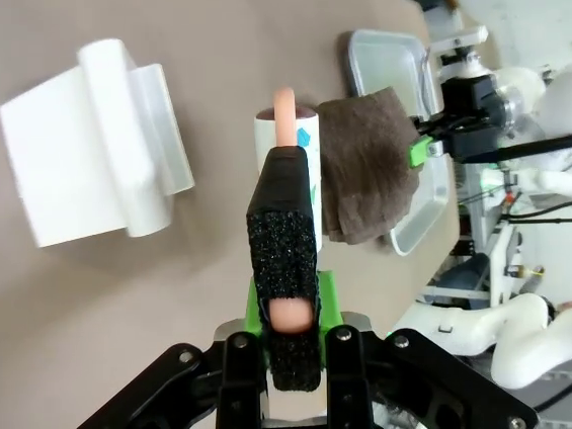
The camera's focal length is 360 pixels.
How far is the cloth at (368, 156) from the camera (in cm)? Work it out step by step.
Actual size ≈ 14.5 cm
Opposite edges: (365, 96), (374, 238)
Apparent size = √((374 - 365)² + (238 - 96)²) = 142 px
Distance from the camera = focal length × actual size / apparent size = 360 × 14.5 / 142 = 36.8 cm
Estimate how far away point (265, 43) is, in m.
0.386
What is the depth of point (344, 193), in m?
0.355
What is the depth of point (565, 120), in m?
0.358
